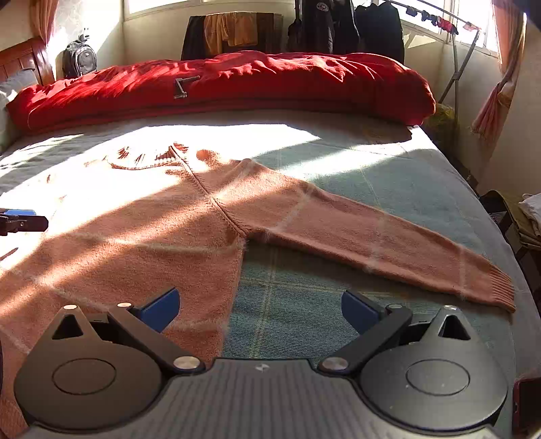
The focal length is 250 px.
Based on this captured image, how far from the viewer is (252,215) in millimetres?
314

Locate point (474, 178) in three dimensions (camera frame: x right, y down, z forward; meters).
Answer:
(1.589, -0.402, 1.351)

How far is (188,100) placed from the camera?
2.106 feet

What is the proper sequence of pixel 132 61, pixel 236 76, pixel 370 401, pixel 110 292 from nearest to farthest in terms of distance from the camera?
pixel 370 401, pixel 110 292, pixel 236 76, pixel 132 61

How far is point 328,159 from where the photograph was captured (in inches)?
18.01

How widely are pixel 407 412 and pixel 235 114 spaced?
2.246 feet

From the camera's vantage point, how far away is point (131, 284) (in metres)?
0.24

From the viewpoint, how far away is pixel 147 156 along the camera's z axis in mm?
444

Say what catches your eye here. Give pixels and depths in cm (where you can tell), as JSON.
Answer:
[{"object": "backpack", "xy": [79, 60], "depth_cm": 113.0}, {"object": "pale green sheet", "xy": [388, 176], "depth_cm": 43.0}, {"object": "red duvet", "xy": [236, 84], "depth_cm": 61.2}, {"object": "rack", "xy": [457, 74]}]

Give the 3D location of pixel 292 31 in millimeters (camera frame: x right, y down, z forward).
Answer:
(222, -1437, 1371)

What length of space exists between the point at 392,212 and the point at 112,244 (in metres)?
0.40

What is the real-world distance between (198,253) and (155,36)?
2.55 m

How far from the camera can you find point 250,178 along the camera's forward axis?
0.38 meters

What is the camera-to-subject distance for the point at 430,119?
165.9 cm

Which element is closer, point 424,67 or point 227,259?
point 227,259

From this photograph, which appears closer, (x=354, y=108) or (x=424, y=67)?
(x=354, y=108)

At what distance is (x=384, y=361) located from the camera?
0.174 feet

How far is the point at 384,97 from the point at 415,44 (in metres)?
1.99
